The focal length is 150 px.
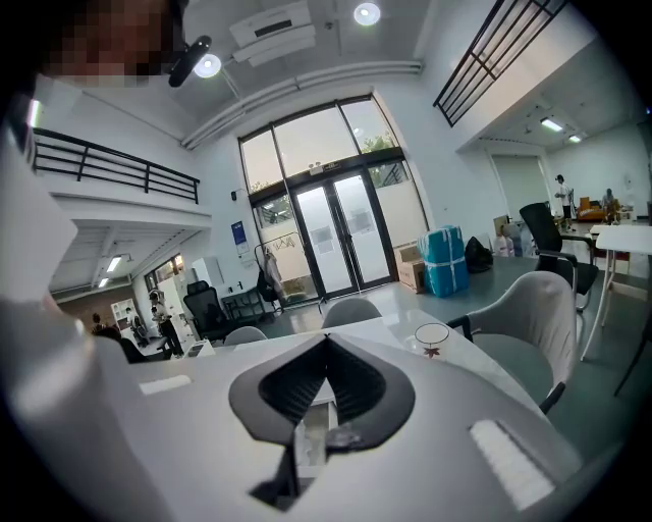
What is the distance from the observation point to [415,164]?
240.5 centimetres

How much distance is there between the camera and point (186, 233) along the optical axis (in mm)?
2851

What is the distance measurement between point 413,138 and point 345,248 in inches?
101.14

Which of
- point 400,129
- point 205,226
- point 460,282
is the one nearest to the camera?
point 460,282

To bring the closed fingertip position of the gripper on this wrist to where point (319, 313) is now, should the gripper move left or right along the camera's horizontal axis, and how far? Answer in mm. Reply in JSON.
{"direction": "left", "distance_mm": 164}

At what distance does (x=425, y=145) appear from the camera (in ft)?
7.557

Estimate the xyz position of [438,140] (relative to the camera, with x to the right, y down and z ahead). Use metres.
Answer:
(2.178, -2.354, 2.243)

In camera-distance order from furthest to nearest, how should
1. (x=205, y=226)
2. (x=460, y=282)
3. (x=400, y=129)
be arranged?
(x=205, y=226)
(x=400, y=129)
(x=460, y=282)

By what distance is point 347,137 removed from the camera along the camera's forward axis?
2.719 metres

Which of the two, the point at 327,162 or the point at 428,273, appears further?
the point at 327,162

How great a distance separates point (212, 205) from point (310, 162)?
7.651 ft

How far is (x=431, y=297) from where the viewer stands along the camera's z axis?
1.841 metres

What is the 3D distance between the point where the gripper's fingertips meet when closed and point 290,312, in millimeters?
3037

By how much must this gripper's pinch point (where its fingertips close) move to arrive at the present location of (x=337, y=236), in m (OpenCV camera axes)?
(0.165, -0.475, 2.834)

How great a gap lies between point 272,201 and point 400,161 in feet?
9.115

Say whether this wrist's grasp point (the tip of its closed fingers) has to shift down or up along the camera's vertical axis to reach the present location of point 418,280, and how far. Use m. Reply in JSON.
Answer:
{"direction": "down", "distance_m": 0.288}

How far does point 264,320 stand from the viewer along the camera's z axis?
2.744m

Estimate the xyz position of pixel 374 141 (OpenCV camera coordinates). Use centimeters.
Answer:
(93.4, -243.2, 269.9)

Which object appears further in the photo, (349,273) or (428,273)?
(349,273)

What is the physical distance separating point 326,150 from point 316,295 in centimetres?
297.5

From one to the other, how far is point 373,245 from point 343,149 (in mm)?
2046

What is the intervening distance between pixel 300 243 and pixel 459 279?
2703 millimetres

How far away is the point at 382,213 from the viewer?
2.805m

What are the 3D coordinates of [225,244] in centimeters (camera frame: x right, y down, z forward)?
(-219.0, -28.9, 289.0)

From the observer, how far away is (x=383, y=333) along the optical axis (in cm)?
46.6

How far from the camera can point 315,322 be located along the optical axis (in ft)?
7.270
